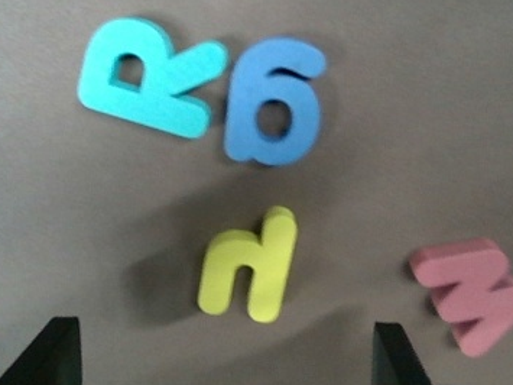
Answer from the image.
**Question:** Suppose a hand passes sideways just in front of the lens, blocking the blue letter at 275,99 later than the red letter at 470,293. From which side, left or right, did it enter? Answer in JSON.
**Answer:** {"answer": "right"}

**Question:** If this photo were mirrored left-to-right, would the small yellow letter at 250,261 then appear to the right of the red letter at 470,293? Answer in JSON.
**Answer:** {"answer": "yes"}

